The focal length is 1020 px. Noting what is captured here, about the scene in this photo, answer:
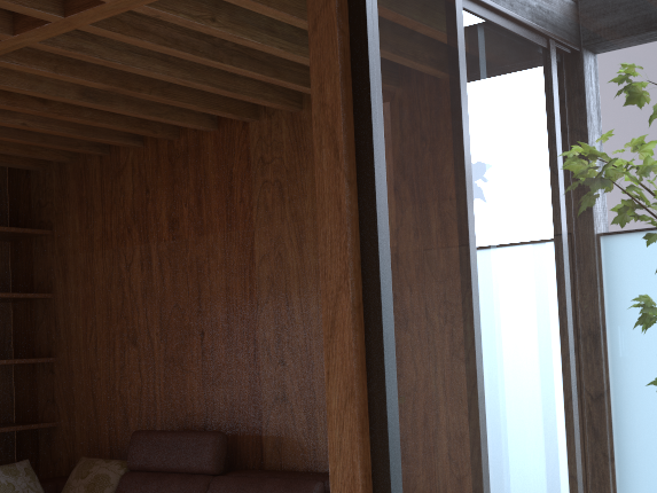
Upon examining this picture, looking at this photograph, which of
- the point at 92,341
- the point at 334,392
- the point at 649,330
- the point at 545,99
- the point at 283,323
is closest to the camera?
the point at 649,330

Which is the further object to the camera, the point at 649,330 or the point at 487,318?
the point at 487,318

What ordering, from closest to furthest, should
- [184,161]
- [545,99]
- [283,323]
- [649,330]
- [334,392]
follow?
[649,330], [545,99], [334,392], [283,323], [184,161]

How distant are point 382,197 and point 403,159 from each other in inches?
4.6

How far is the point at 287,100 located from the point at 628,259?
2782mm

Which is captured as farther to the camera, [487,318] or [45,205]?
[45,205]

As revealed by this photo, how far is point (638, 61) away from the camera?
92.6 inches

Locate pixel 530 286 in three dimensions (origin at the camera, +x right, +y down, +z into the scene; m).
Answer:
(0.49, 0.10, 2.48)

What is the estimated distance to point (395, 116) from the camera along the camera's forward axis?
274 centimetres

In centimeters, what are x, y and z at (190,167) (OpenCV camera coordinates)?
(-73, -41, 540)

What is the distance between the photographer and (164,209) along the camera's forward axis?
5500 millimetres

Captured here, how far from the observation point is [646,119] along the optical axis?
233cm

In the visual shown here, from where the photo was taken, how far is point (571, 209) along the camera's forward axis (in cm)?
243

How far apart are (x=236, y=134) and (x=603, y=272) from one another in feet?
10.2

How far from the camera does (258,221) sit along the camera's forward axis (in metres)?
5.10

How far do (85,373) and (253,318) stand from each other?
4.34 ft

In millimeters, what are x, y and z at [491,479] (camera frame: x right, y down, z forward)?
(406, 581, 2513)

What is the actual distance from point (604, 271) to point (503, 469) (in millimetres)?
551

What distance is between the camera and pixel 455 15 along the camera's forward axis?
265 centimetres

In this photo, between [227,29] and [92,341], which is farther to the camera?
[92,341]

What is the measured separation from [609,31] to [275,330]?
2.90 metres

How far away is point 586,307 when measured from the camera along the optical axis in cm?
239

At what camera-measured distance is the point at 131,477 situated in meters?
5.14
